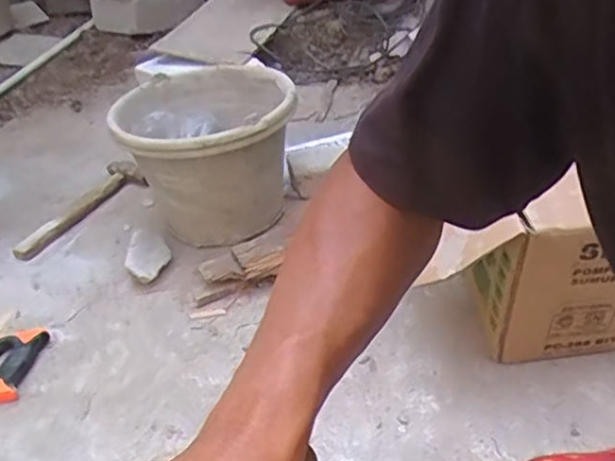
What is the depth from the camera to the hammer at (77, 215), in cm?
117.5
